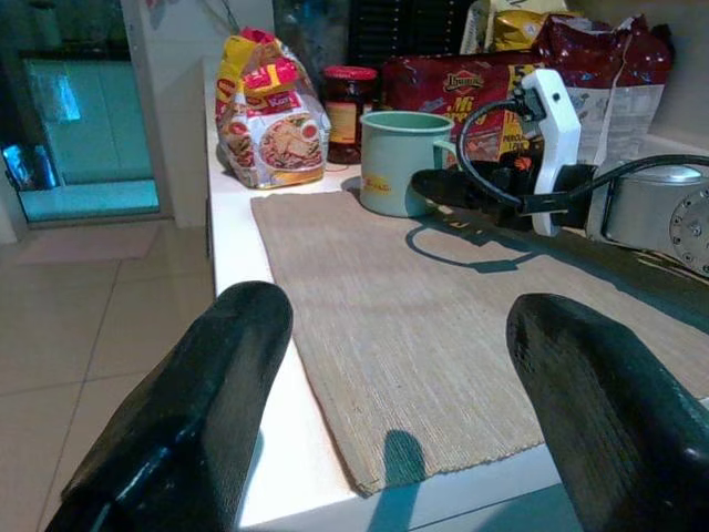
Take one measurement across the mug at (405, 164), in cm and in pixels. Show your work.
Actual size ≈ 7.5 cm
Edge pixels: (362, 163), (444, 165)
Apparent size = √((444 - 362)² + (165 - 163)²) = 82 px
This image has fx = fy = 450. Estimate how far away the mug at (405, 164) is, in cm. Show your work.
Distance = focal length × actual size / apparent size = 450 × 7.5 / 82 = 41.2 cm
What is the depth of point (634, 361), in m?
0.067
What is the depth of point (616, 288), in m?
0.309
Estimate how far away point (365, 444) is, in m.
0.192
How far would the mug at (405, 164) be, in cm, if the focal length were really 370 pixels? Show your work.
Distance = focal length × actual size / apparent size = 370 × 7.5 / 82 = 33.8 cm
